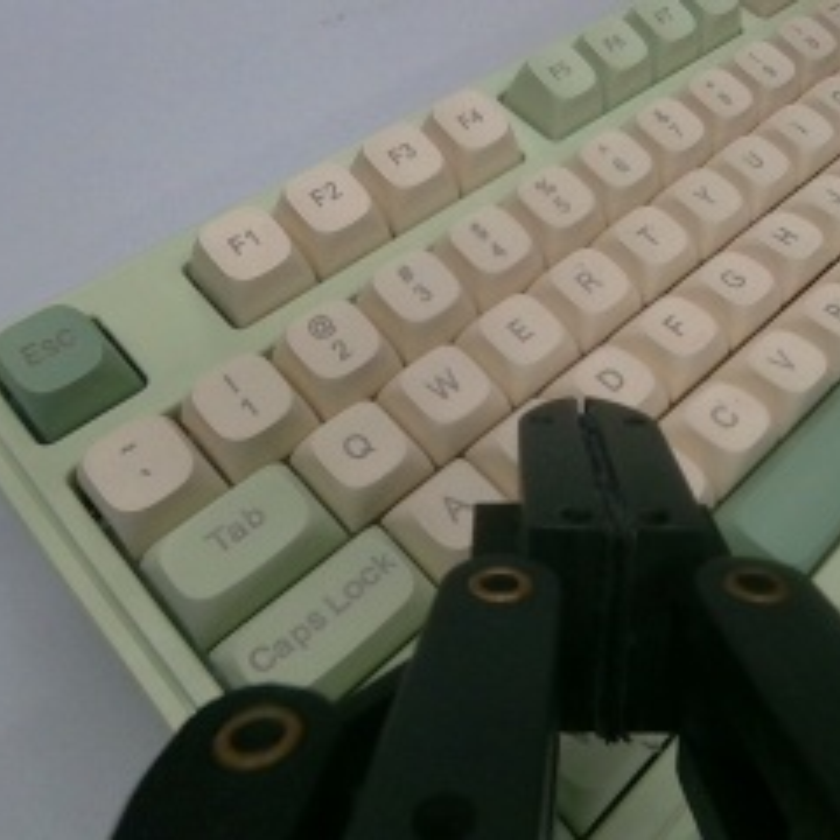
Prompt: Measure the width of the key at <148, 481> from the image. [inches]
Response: 0.7 in

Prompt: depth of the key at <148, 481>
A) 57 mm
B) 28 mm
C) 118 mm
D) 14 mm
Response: C

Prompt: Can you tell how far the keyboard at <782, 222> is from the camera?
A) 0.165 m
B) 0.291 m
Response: A

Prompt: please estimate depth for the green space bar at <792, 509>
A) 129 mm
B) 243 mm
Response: A

